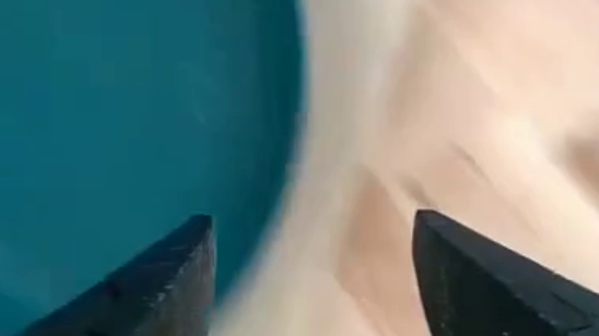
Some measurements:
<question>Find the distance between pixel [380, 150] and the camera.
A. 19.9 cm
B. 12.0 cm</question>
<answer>A</answer>
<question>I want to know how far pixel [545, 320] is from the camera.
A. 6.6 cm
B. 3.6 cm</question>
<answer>A</answer>
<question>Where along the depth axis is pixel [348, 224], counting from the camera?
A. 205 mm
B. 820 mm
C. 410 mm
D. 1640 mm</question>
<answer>A</answer>
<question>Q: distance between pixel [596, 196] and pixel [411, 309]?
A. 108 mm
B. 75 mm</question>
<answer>B</answer>
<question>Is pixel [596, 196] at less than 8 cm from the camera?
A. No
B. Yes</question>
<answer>A</answer>
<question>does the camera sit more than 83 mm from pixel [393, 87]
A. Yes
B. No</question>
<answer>A</answer>
